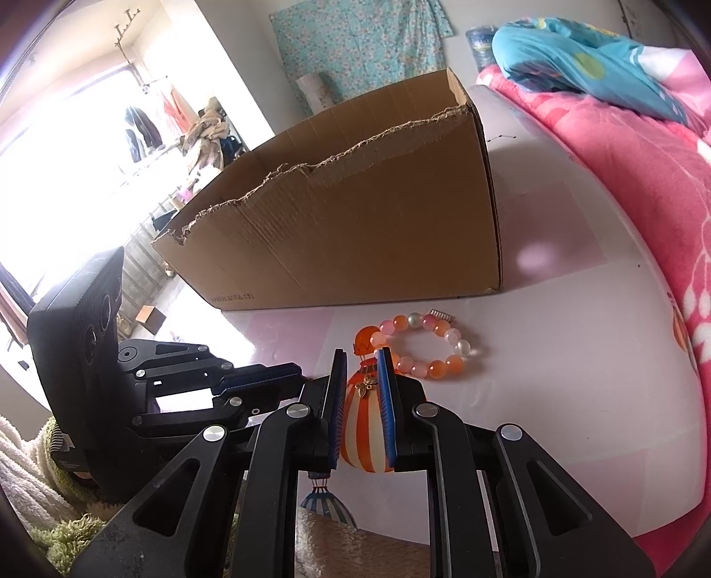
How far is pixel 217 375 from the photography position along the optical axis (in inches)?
5.62

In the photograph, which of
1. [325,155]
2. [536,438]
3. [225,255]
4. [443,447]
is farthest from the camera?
[325,155]

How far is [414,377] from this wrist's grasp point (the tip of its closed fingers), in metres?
0.03

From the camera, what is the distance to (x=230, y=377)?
13.7cm

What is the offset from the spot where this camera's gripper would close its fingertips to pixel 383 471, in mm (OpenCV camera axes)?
(9, 49, -16)

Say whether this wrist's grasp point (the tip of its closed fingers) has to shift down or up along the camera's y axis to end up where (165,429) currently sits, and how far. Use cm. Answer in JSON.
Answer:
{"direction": "down", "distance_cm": 2.4}

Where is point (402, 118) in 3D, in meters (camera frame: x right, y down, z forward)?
(0.043, -0.190, 0.251)

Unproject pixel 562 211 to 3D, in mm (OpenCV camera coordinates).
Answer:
(145, -60, 154)

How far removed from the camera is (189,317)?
307 millimetres

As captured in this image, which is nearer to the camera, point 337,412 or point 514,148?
point 337,412

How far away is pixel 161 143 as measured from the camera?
4.744 feet

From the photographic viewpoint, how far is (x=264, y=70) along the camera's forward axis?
4.458 ft

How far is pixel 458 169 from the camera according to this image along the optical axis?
0.309ft

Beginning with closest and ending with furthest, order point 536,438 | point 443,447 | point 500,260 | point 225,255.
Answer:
1. point 443,447
2. point 536,438
3. point 500,260
4. point 225,255

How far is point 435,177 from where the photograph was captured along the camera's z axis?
0.329 ft

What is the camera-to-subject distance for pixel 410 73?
1455 millimetres

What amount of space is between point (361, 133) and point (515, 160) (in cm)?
17.3

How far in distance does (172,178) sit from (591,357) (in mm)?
2832

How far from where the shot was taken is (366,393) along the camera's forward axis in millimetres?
142

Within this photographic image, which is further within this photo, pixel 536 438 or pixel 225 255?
pixel 225 255

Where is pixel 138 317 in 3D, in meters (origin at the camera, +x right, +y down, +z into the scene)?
(-1.386, 0.144, 1.270)

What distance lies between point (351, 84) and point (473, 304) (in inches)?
83.66

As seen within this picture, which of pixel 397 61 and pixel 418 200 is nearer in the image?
pixel 418 200

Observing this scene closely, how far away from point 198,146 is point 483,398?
2226 millimetres

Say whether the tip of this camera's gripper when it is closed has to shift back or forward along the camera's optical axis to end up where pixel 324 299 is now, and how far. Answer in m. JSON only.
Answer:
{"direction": "forward", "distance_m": 0.072}

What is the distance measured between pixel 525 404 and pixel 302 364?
0.14m

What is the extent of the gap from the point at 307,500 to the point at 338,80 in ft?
7.37
